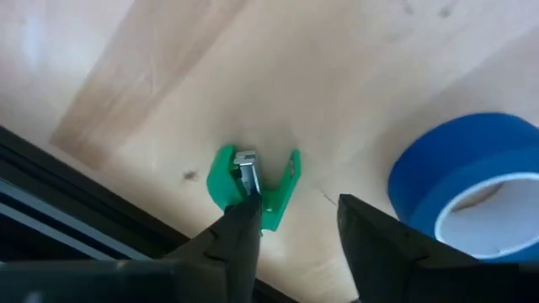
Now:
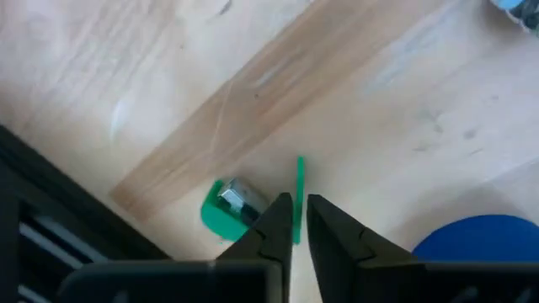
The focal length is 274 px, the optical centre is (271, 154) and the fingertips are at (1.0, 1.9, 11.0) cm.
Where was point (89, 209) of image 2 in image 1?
[37, 164]
